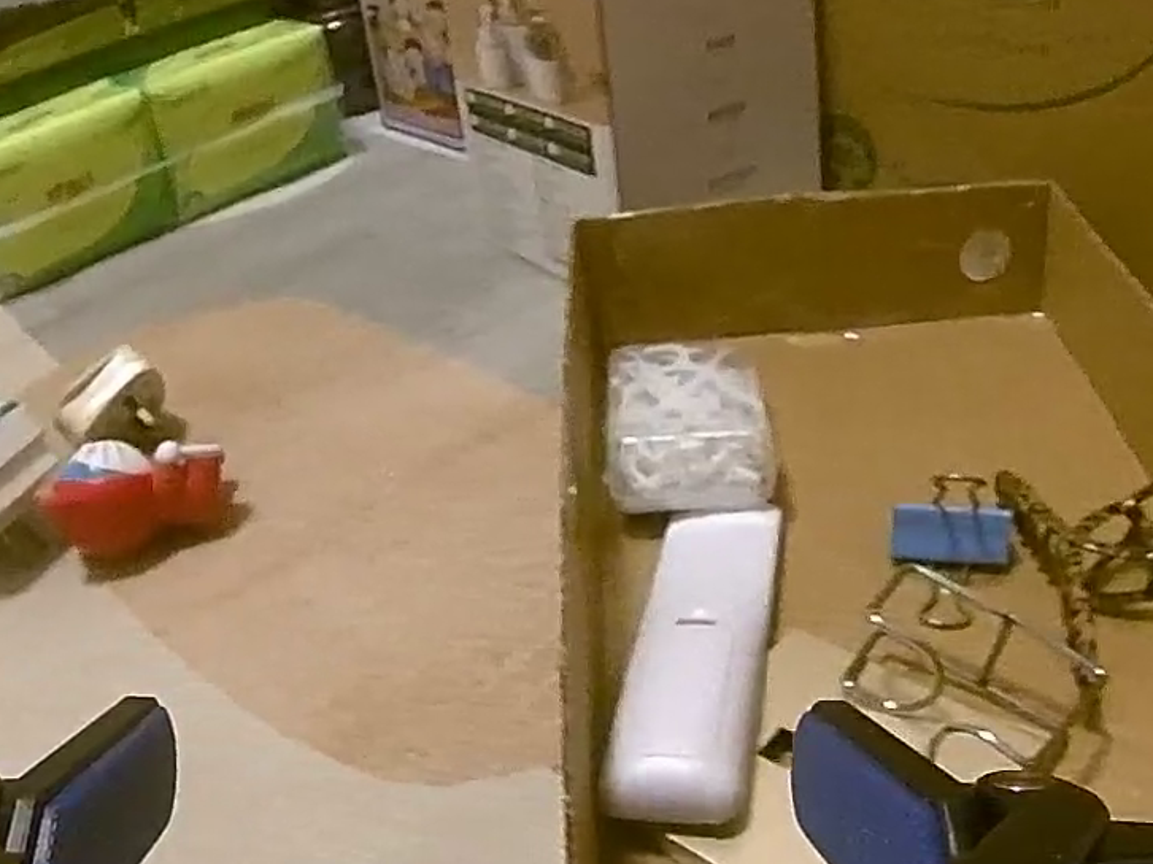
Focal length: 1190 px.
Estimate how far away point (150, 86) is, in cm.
68.3
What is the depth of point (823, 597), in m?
0.367
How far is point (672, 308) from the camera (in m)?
0.502
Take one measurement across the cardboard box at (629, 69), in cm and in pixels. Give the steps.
Actual span: about 17.6 cm
Edges: (459, 81), (816, 56)
Span in the image = sqrt((816 - 459)^2 + (81 - 56)^2) = 358 px
